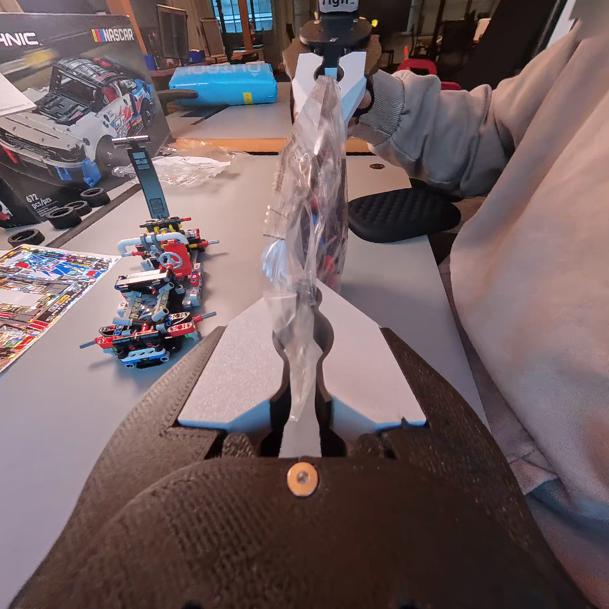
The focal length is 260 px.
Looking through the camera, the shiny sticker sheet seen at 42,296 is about 12.9in away.
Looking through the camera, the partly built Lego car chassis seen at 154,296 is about 11.0in away.
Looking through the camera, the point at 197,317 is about 10.7in away.
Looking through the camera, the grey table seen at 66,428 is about 8.5in away.
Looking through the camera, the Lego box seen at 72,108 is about 18.6in away.
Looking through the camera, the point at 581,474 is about 6.6in away.
